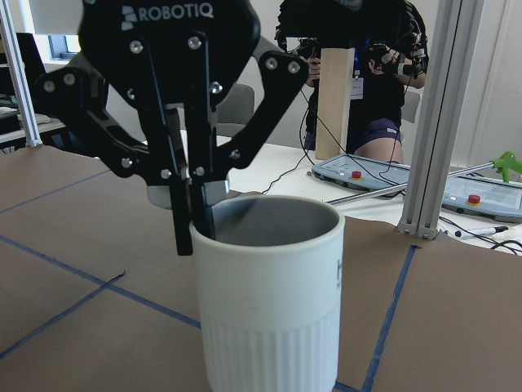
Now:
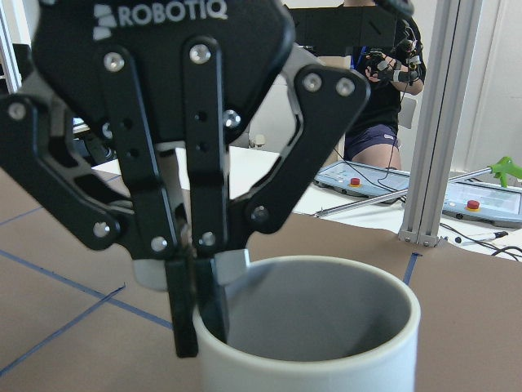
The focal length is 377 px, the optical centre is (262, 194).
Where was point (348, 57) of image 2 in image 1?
[352, 49]
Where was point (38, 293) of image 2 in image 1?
[39, 279]
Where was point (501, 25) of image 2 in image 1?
[507, 19]
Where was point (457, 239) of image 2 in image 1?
[457, 233]
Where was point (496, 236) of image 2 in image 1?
[496, 230]
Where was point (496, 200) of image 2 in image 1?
[497, 195]
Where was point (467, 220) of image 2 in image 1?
[468, 214]
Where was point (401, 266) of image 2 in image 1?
[400, 258]
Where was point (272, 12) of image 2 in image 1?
moved
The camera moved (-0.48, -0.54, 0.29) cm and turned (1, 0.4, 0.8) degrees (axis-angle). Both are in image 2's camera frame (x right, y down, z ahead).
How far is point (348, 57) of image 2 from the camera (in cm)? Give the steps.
In image 1: (352, 49)
Lens distortion: small
With the camera's turn undone = (352, 49) rotated by (-1, -0.4, -0.8) degrees = (347, 56)
Shift in x = 347 - 348 = -1 px, too small to triangulate
Estimated depth ≈ 127.8 cm
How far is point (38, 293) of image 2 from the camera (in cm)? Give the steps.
In image 1: (39, 279)
Lens distortion: small
With the camera's turn undone = (39, 279) rotated by (-1, -0.4, -0.8) degrees = (36, 289)
Shift in y = 289 - 293 = -4 px, too small to triangulate
Estimated depth ≈ 58.9 cm
